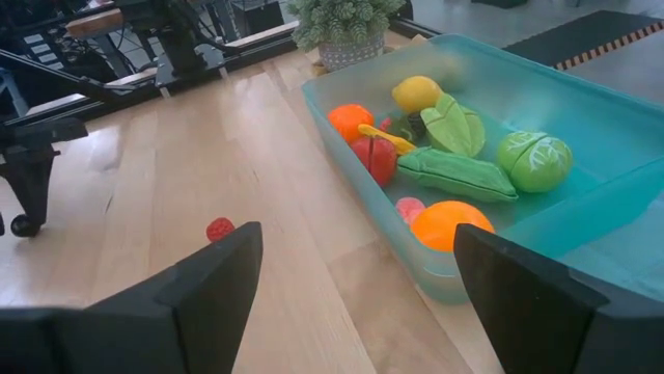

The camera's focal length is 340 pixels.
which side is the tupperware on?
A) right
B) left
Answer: A) right
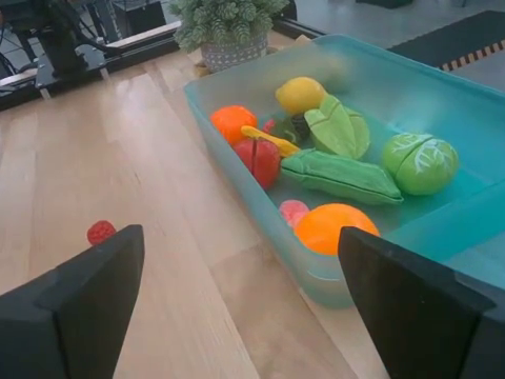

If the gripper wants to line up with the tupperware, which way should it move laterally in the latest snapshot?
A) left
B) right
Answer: B) right
